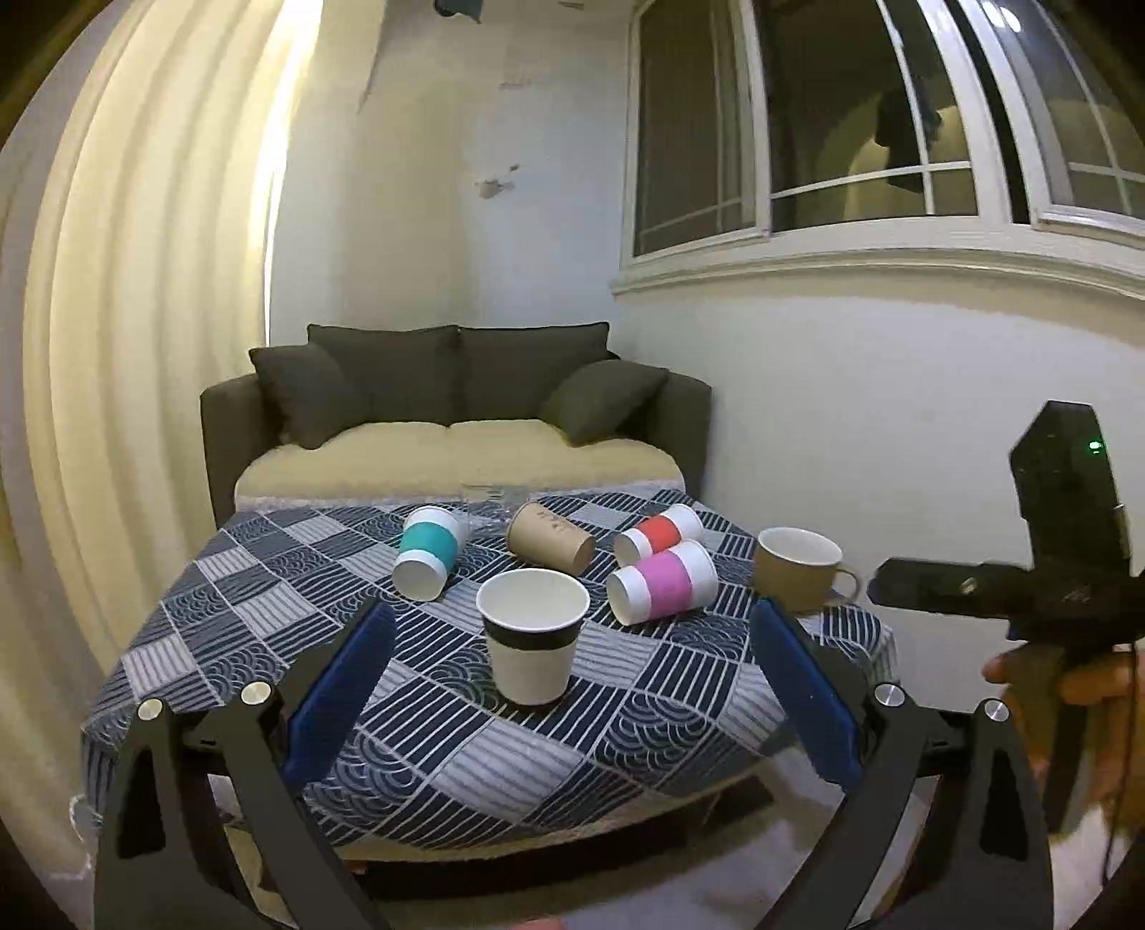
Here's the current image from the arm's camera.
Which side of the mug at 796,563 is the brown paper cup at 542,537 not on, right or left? right
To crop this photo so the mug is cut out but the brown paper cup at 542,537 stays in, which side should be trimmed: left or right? right
